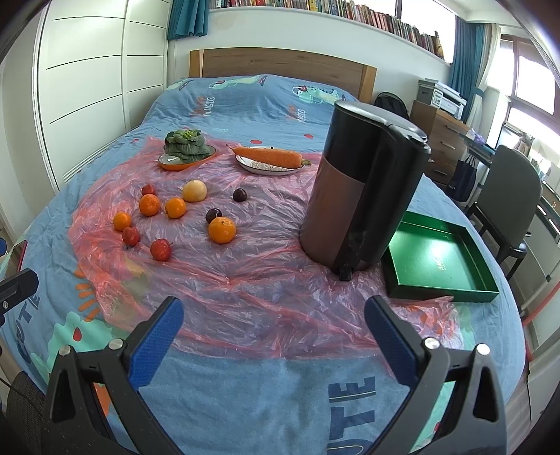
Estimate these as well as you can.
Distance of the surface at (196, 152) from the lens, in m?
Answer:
0.536 meters
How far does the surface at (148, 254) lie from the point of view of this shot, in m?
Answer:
0.305 meters
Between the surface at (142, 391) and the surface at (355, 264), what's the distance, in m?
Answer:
0.334 meters
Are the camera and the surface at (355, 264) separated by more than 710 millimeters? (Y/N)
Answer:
N
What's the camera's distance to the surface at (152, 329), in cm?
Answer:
7.5 centimeters
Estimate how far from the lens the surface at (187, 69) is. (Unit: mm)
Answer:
1378 millimeters
